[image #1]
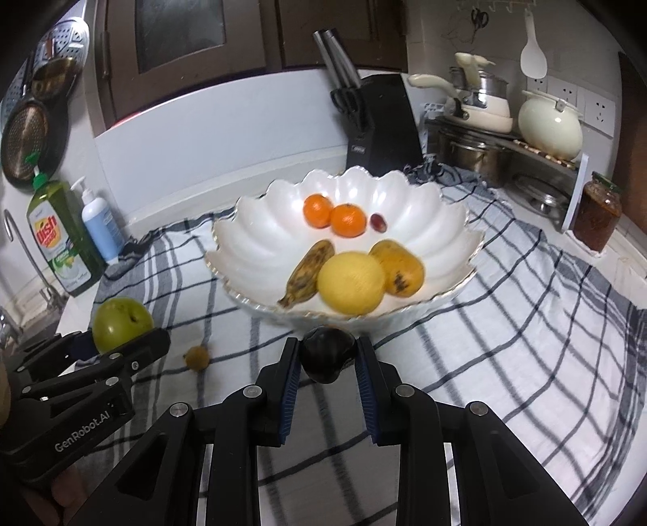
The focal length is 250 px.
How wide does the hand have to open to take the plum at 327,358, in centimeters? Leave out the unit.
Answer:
2.4
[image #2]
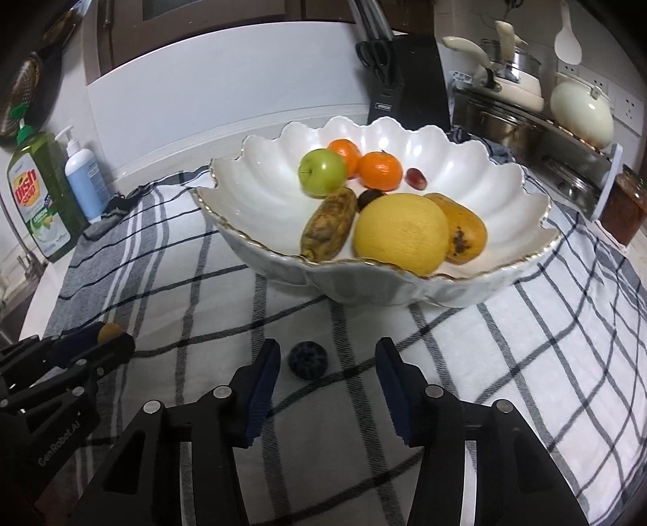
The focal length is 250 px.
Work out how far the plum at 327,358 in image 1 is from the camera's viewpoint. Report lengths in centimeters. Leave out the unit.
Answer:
10.8
